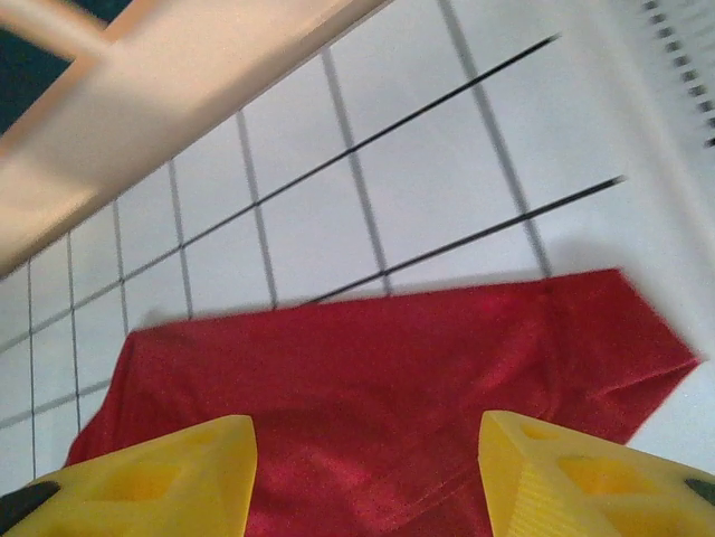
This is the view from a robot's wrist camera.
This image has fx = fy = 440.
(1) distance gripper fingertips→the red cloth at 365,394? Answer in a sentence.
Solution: Measured at the fingertips, my distance to the red cloth at 365,394 is 213 mm.
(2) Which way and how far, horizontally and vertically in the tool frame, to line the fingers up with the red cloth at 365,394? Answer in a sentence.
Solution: Aligning the claw with the red cloth at 365,394 in the gripper frame takes 3 mm right and 135 mm down.
